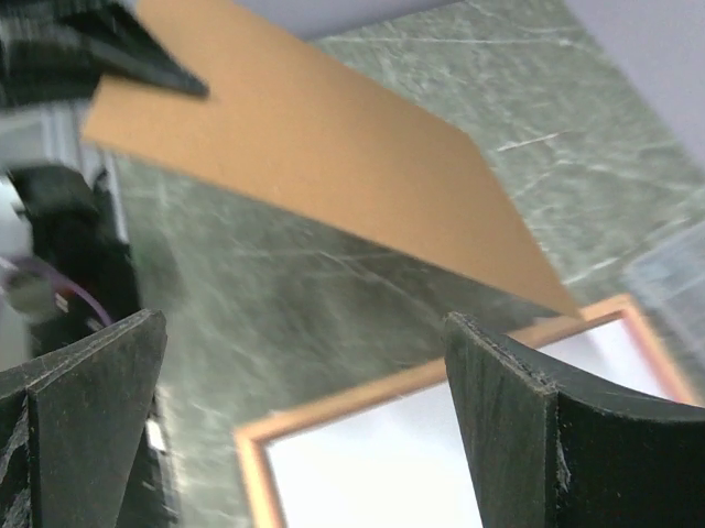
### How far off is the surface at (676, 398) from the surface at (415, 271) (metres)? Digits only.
0.286

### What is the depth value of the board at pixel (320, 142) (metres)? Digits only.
0.347

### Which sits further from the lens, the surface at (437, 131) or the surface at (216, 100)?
surface at (437, 131)

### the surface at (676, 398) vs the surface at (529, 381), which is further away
surface at (676, 398)

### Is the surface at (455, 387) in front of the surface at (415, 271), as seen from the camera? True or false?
True

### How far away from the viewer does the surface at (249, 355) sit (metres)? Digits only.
0.513

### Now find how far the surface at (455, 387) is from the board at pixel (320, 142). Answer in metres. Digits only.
0.249

